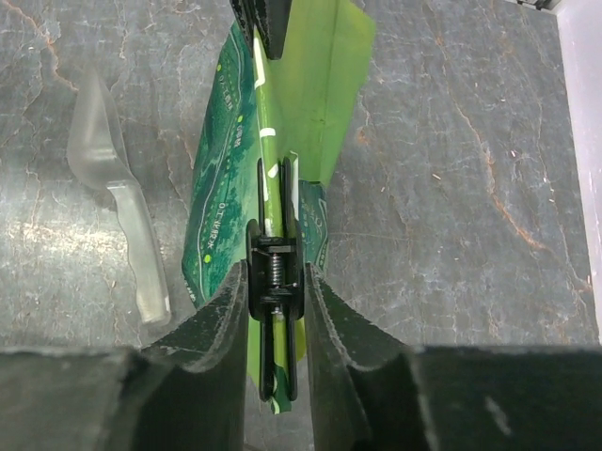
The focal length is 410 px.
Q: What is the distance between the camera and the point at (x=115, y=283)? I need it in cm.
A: About 32.2 cm from the camera.
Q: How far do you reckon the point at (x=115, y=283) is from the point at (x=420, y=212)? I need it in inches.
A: Roughly 11.5 in.
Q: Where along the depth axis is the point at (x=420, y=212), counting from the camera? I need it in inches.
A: Roughly 16.2 in.
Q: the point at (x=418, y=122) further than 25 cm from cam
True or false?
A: True
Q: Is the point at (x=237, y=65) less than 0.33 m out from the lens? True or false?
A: True
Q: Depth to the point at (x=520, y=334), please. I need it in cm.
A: Its depth is about 39.7 cm.
